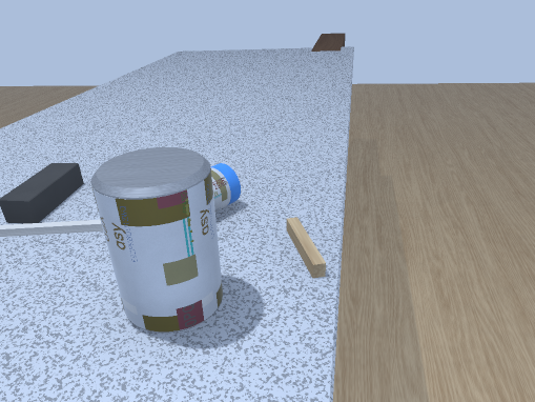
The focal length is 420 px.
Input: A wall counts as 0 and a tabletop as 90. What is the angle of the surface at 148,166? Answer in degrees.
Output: 90
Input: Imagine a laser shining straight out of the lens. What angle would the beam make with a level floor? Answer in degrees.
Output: 27
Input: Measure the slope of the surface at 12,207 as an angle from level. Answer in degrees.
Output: 90
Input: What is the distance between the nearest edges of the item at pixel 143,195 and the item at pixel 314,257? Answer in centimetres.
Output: 7.3
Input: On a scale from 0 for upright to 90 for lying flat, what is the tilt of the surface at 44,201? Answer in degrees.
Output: 0
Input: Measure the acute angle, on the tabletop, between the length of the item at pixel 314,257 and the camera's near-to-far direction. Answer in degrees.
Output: 13
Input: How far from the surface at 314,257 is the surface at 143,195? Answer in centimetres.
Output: 15.8
